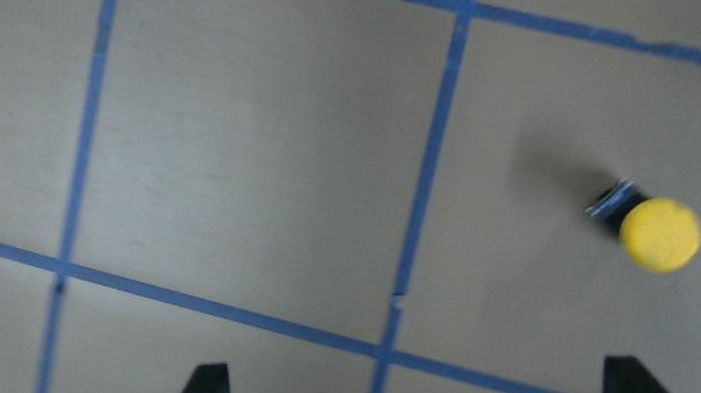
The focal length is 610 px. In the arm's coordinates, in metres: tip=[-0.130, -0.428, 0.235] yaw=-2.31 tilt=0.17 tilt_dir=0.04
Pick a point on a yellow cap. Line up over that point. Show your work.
Yellow cap: pixel (662, 231)
Going straight down, the gripper lands at: (431, 242)
Error right in the image ≈ 0.121 m
Error up in the image ≈ 0.016 m
Image right, in the arm's axes = (cos(yaw), sin(yaw)) = (cos(-2.31), sin(-2.31)) = (-0.674, -0.739)
Image up, in the arm's axes = (-sin(yaw), cos(yaw)) = (0.739, -0.674)
Move = error right × image right + error up × image up = 0.121 × (-0.674, -0.739) + 0.016 × (0.739, -0.674) = (-0.070, -0.100) m
New position = tip + move = (-0.130, -0.428) + (-0.070, -0.100) = (-0.200, -0.528) m
Length of the move = √((-0.070)² + (-0.100)²) = 0.122 m
Already lined up (within 0.02 m)? 0.122 ≥ 0.02, so no
